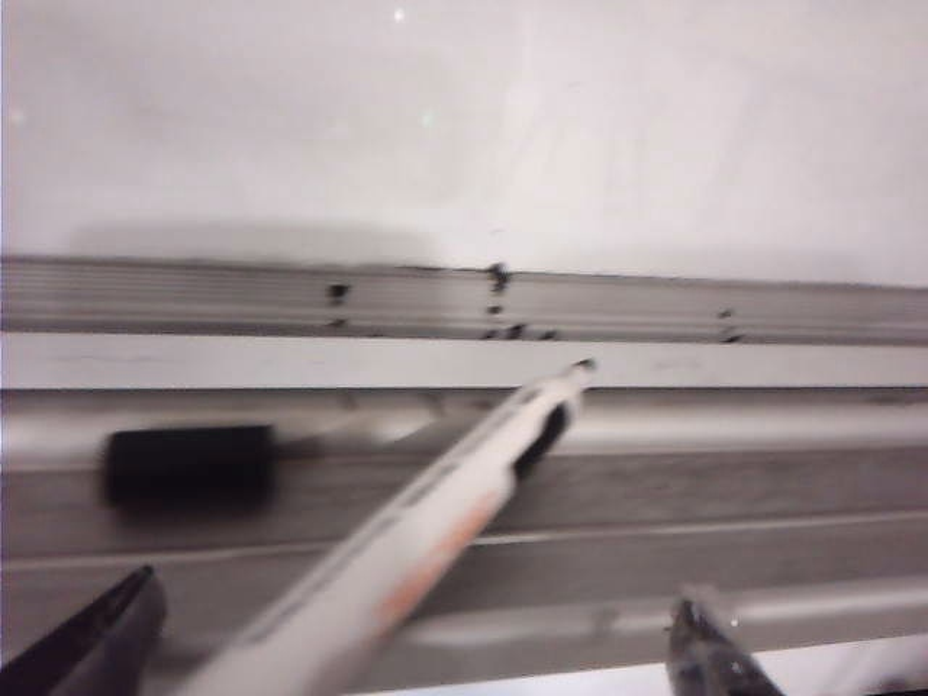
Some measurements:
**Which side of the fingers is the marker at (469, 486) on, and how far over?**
Right: 8 millimeters

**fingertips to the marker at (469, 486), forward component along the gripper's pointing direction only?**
26 millimeters

